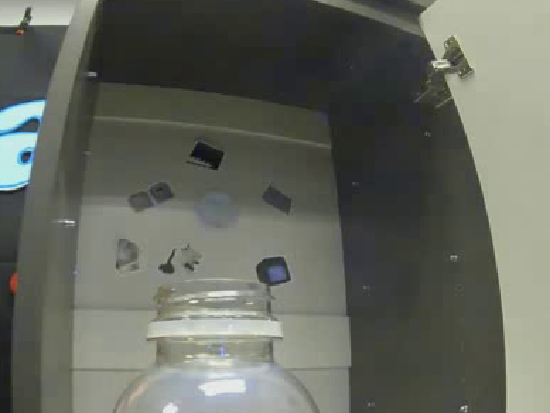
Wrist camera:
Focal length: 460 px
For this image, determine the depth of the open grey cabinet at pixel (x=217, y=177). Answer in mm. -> 588
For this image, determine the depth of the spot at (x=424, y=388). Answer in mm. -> 397
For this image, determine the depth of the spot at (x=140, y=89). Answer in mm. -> 620
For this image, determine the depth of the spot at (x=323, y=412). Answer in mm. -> 483
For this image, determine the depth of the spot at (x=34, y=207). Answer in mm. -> 200
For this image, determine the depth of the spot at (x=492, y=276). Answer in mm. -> 356
